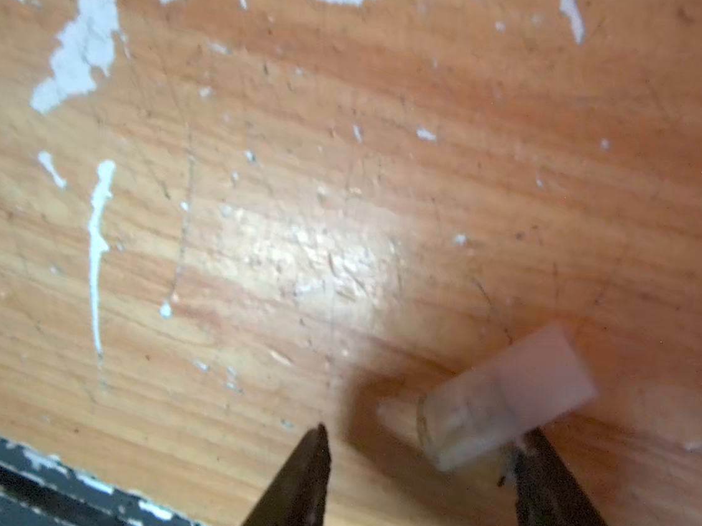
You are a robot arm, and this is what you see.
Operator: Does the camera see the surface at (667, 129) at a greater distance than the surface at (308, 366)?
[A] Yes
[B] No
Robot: B
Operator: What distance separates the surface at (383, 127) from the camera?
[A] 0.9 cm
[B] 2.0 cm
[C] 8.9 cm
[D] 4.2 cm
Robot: C
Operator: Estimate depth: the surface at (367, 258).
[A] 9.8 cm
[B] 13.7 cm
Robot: A
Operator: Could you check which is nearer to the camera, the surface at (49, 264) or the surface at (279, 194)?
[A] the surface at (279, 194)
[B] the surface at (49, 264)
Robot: A
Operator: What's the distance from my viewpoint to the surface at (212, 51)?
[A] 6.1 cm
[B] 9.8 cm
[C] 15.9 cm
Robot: B
